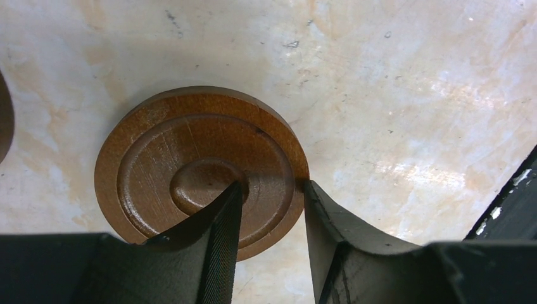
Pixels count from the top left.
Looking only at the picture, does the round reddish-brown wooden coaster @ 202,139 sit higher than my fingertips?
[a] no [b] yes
[b]

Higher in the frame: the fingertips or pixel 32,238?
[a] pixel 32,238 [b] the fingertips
[b]

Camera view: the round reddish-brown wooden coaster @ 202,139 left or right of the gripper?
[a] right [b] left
[b]

